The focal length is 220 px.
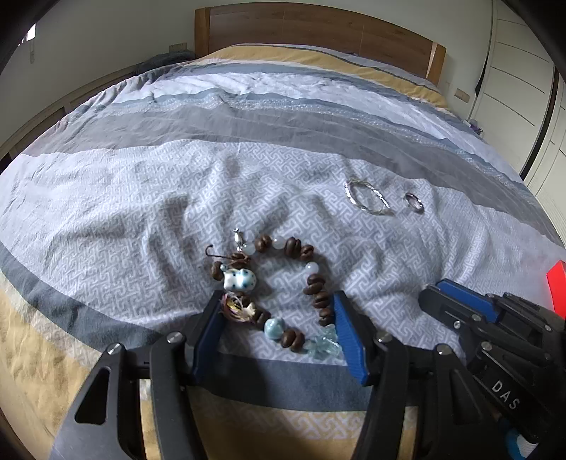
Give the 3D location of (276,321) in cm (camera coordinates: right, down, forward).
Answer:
(-0.2, 3.7, 9.1)

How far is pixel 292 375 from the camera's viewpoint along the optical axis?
7.9cm

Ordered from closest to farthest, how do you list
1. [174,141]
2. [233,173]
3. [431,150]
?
1. [233,173]
2. [174,141]
3. [431,150]

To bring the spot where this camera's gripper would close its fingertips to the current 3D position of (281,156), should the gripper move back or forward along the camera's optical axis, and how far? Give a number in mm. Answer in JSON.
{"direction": "forward", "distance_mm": 53}

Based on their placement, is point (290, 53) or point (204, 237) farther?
point (290, 53)

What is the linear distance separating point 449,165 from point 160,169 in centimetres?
37.6

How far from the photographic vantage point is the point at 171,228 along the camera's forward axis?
12.0cm

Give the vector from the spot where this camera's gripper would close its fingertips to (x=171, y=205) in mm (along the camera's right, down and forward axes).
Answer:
(-72, -57, 1)

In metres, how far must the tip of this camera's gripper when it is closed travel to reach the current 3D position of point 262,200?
0.062

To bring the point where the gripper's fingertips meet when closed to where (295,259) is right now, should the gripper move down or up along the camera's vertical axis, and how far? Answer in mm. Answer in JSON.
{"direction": "up", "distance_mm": 23}

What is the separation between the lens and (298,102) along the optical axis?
1.077ft

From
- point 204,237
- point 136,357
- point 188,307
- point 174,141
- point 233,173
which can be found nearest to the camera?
point 136,357

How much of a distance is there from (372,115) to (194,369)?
0.446 meters

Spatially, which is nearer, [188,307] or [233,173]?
[188,307]

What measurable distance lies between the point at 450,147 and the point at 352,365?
0.479 meters

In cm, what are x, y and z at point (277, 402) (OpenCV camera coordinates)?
(-0.1, 6.9, 7.2)

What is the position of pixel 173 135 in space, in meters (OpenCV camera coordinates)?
(-0.123, -0.118, 0.209)

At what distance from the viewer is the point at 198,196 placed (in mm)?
139

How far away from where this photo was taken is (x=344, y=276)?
11.2cm

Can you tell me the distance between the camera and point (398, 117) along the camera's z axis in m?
0.386

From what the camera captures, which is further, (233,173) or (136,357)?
(233,173)

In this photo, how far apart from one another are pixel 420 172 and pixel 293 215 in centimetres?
17.1

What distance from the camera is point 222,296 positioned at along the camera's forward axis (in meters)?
0.101

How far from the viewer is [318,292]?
0.340 feet

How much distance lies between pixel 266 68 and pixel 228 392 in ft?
3.063

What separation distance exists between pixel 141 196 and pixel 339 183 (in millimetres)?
154

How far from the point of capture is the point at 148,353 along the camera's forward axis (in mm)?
64
